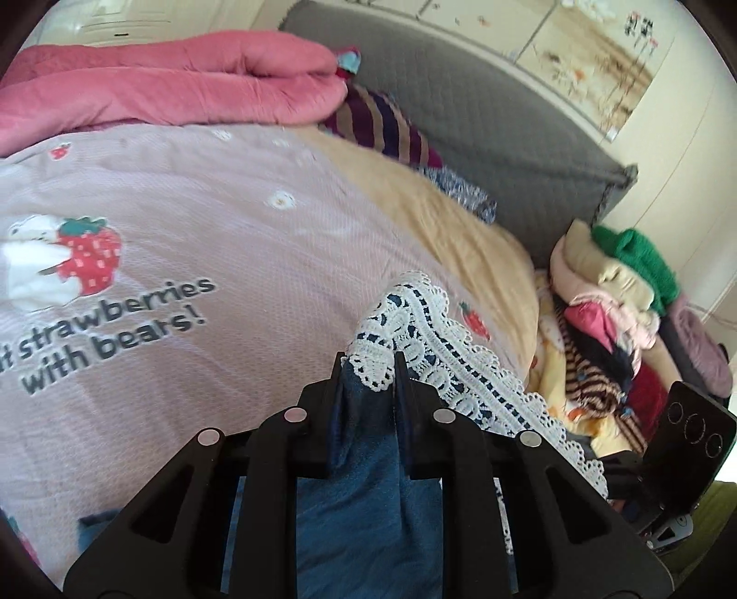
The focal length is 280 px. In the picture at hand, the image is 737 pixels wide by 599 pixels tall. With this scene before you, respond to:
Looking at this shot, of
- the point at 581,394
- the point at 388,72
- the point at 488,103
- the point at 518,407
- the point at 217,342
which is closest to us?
the point at 518,407

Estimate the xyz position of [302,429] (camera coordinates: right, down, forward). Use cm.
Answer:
(-1.8, 3.8, 7.1)

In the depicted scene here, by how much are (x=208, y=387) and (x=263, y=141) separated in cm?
49.5

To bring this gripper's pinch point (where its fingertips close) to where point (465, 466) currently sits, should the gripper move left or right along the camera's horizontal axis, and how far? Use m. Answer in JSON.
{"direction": "right", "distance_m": 0.024}

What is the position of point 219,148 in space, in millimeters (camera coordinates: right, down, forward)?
(-239, -235, 367)

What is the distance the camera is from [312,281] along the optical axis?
29.2 centimetres

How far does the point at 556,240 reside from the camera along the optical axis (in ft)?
3.086

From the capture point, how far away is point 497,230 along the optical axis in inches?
36.76

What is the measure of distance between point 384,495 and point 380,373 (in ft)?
0.161

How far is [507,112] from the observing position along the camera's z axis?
887 millimetres

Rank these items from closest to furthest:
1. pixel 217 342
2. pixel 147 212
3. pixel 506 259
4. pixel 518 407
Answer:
pixel 518 407, pixel 217 342, pixel 147 212, pixel 506 259

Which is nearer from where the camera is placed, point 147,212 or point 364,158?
point 147,212

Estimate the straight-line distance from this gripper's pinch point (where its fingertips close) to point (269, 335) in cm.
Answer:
13.0

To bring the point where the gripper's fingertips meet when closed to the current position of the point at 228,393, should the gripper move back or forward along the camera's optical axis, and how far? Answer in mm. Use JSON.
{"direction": "forward", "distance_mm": 48}

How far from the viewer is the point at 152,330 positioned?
17.3 centimetres

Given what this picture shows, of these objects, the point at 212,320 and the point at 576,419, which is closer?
the point at 212,320

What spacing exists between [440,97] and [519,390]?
50.15 inches

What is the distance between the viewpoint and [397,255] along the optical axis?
395 mm

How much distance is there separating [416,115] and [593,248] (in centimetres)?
89.4

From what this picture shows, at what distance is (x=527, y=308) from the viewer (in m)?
0.547

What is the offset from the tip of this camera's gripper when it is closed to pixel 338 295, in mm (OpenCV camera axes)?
(-30, -33, 165)

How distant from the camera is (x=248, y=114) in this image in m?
0.517

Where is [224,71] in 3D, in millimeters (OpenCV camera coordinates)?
(-424, -657, 559)

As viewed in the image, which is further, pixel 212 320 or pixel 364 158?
pixel 364 158

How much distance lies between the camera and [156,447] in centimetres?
12.4

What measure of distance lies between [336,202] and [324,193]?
2.7cm

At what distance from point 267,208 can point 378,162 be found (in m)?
0.519
